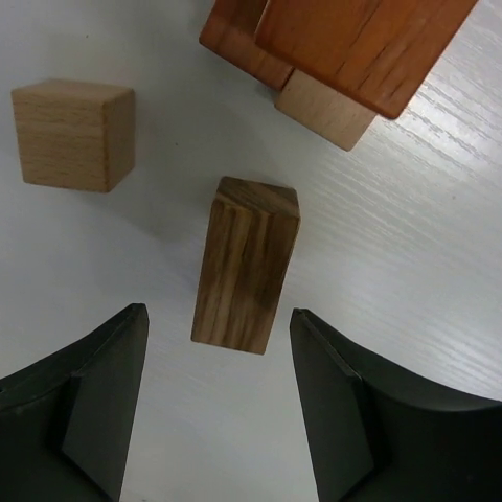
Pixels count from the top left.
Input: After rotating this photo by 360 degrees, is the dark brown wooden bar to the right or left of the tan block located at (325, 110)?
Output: left
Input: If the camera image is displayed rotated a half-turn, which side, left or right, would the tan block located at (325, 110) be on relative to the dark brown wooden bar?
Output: left
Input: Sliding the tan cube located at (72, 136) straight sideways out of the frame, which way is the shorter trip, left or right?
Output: left
